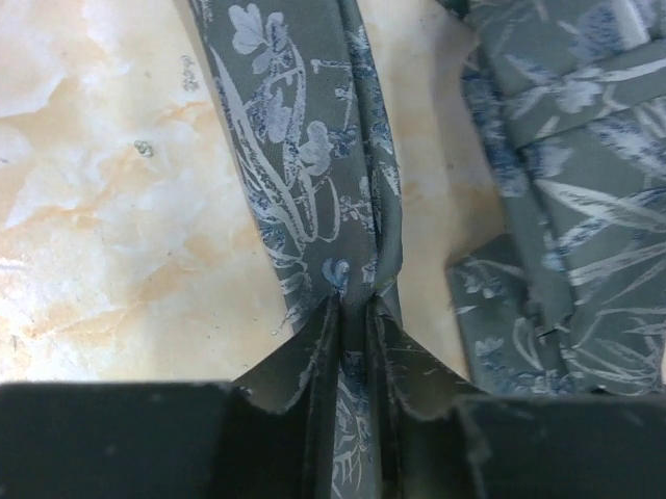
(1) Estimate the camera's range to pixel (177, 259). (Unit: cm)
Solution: 14 cm
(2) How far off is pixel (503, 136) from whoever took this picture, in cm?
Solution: 12 cm
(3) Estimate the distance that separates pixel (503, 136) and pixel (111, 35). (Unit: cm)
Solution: 11 cm
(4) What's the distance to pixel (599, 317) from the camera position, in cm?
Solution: 13 cm
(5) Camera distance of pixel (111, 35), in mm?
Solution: 129 mm
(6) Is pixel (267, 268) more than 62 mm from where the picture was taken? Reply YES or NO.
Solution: YES
